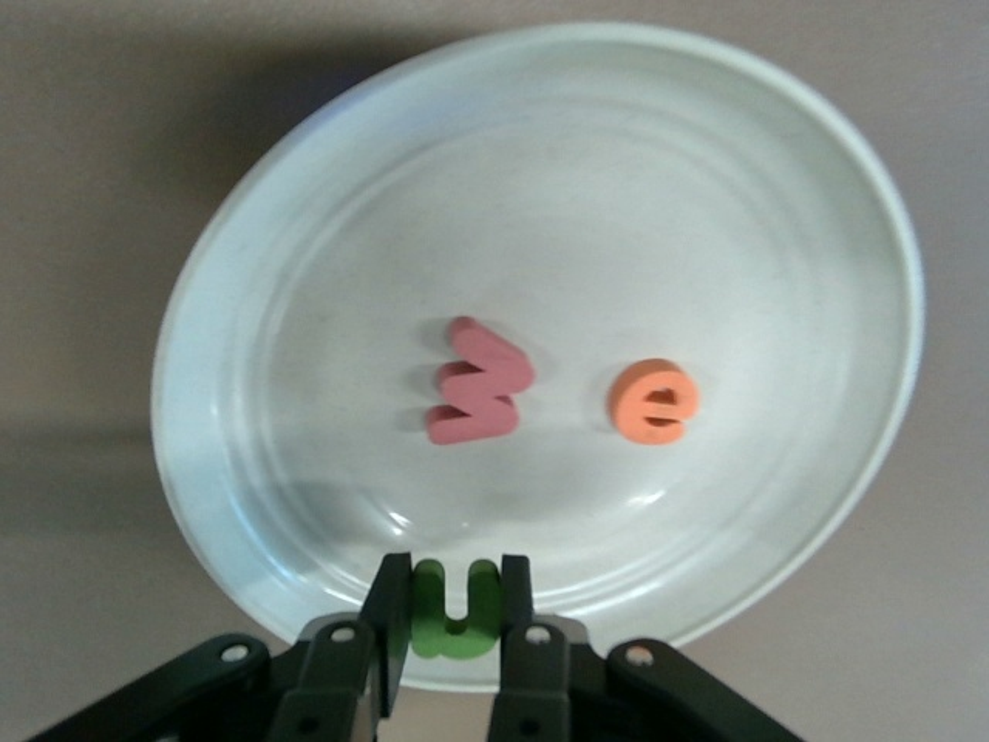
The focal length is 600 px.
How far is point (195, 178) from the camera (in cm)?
13.8
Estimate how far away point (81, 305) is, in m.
0.15
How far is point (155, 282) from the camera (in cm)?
14.8
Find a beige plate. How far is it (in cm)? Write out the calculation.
Position in the image: (311, 232)
Edge pixels: (163, 322), (921, 348)
Span in the image = sqrt((921 - 163)^2 + (348 - 322)^2) = 758 px
Physical span: about 19.0 cm
Depth = focal length * physical span / span in the image = 600 * 19.0 / 758 = 15.0 cm
